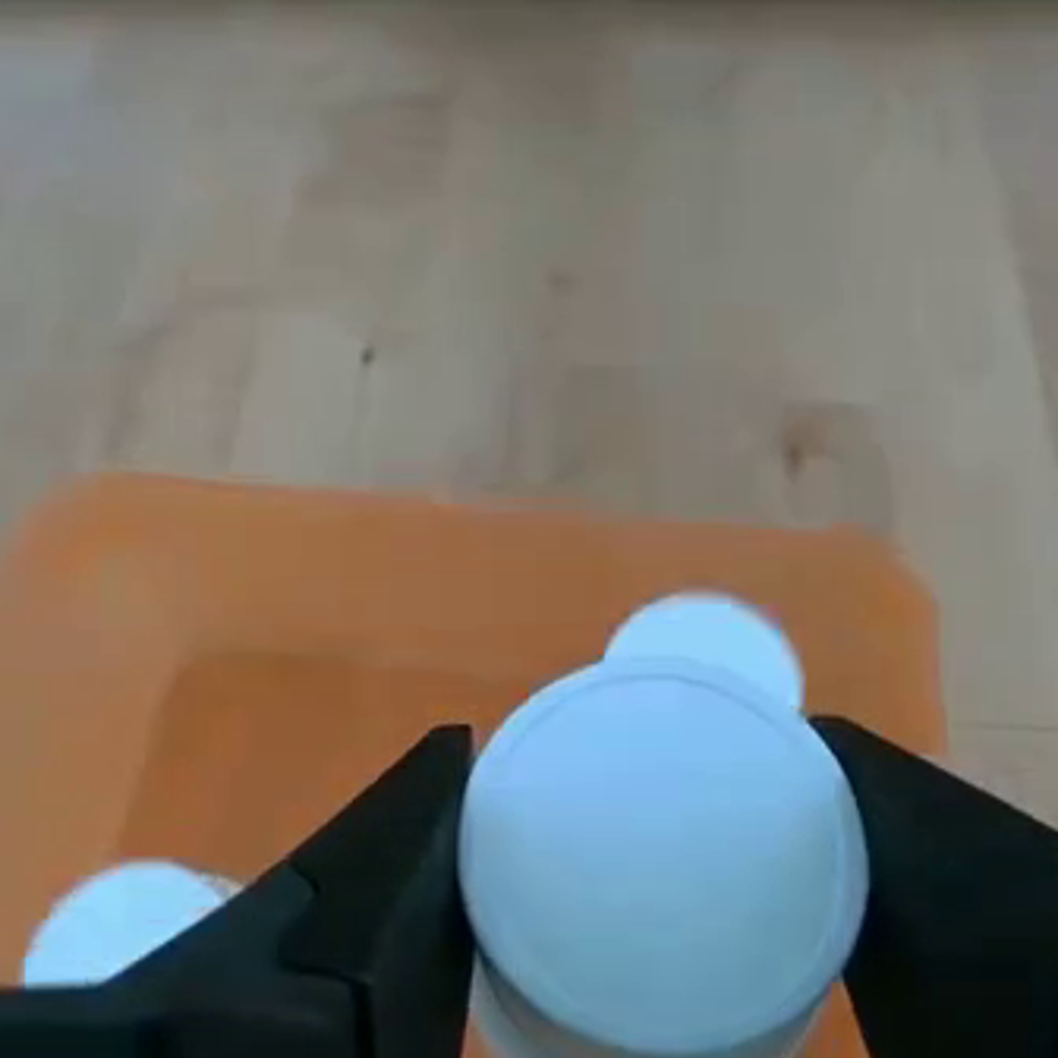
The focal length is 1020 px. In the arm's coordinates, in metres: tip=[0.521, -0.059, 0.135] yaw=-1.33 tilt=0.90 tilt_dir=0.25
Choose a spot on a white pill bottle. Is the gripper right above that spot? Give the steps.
White pill bottle: at (662, 858)
Going straight down, the gripper lands at: (632, 754)
Error right in the image ≈ 0.001 m
Error up in the image ≈ -0.016 m
Image right, in the arm's axes = (cos(yaw), sin(yaw)) = (cos(-1.33), sin(-1.33)) = (0.238, -0.971)
Image up, in the arm's axes = (-sin(yaw), cos(yaw)) = (0.971, 0.238)
Move = error right * image right + error up * image up = 0.001 * (0.238, -0.971) + (-0.016) * (0.971, 0.238) = (-0.015, -0.005) m
Goal = tip + move = (0.521, -0.059) + (-0.015, -0.005) = (0.506, -0.064) m
Distance to move = sqrt((-0.015)^2 + (-0.005)^2) = 0.016 m
Lined up (within 0.02 m)? 0.016 < 0.02, so yes
